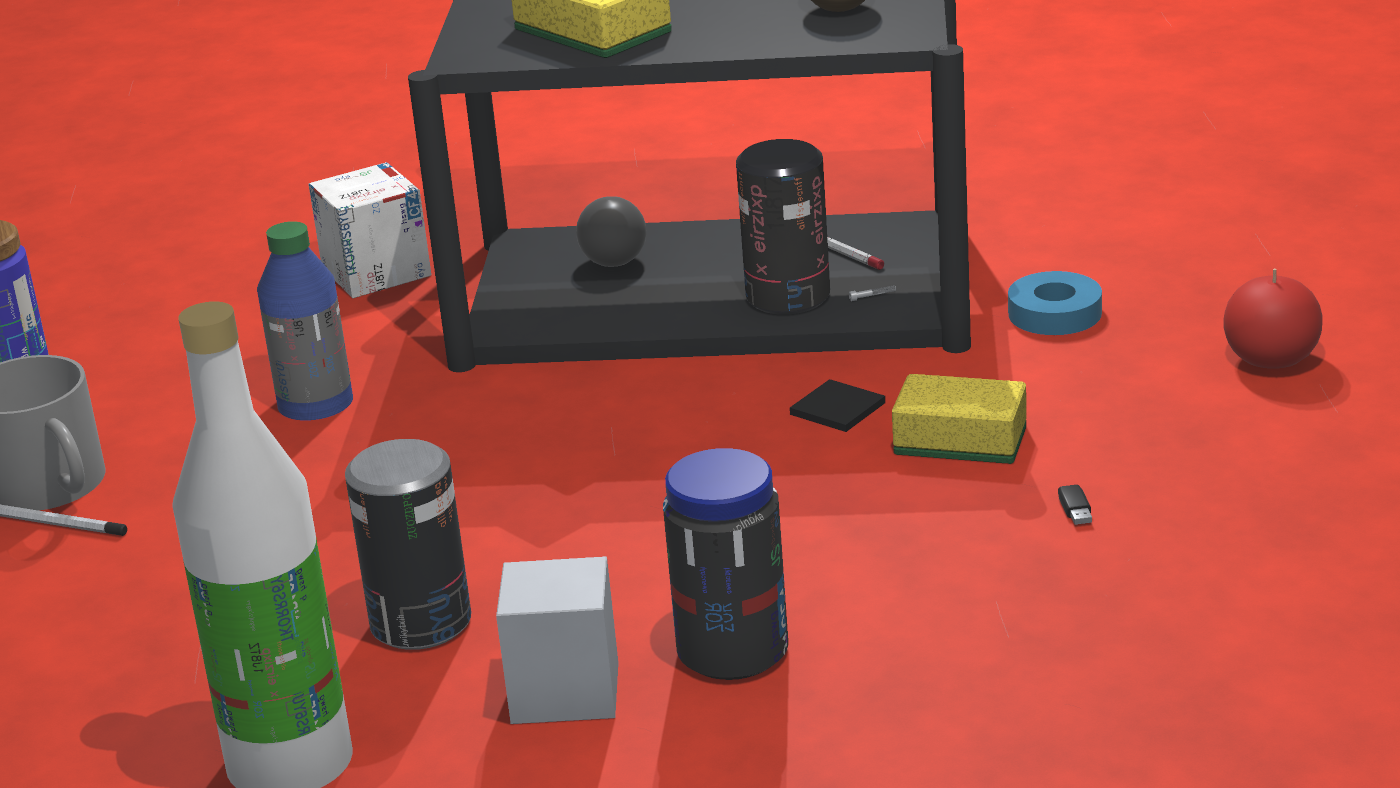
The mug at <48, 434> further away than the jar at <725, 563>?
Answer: Yes
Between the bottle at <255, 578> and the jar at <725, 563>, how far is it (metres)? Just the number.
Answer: 0.28
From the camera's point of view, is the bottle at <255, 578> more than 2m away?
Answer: No
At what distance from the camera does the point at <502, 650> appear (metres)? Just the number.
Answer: 1.52
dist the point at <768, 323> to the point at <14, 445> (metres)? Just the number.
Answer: 0.57
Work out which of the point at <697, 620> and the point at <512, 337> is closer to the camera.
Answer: point at <697, 620>
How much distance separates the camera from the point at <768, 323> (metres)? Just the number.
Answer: 1.96
